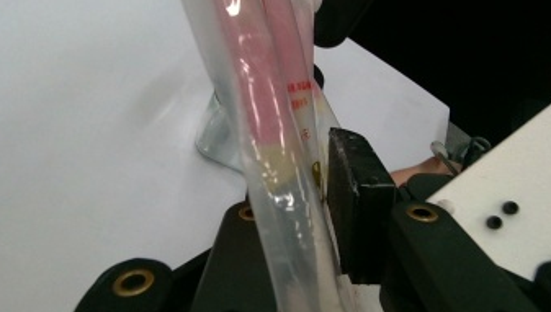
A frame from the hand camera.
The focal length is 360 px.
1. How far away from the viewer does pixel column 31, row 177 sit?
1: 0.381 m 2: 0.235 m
2
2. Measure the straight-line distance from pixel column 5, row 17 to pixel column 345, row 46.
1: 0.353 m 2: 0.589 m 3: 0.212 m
1
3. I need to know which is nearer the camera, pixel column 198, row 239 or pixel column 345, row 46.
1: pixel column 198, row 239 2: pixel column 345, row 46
1
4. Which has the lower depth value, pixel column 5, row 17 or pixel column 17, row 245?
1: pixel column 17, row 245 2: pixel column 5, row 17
1
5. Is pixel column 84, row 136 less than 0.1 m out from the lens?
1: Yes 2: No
2
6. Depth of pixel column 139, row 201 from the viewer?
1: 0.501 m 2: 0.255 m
2
